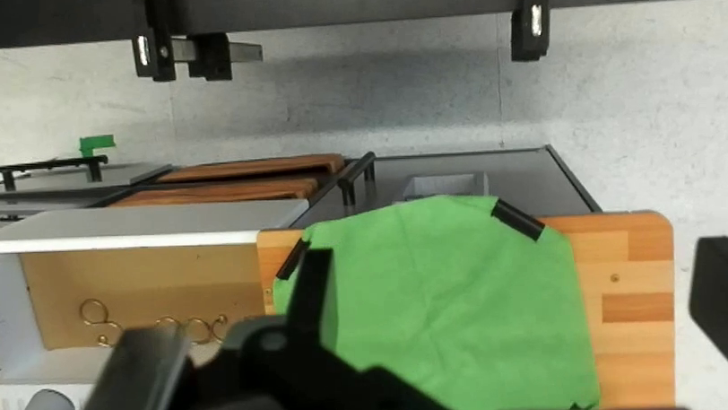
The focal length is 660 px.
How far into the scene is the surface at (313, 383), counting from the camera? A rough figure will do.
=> Around 4 in.
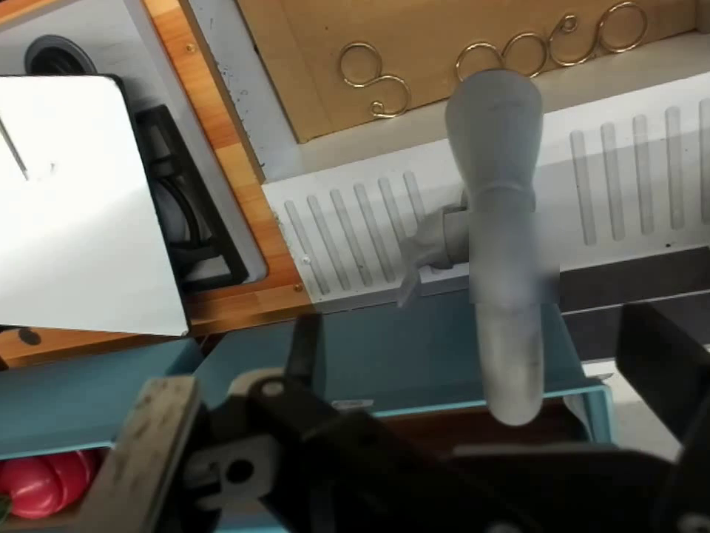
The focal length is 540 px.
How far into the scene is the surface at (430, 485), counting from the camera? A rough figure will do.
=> Around 3 in.
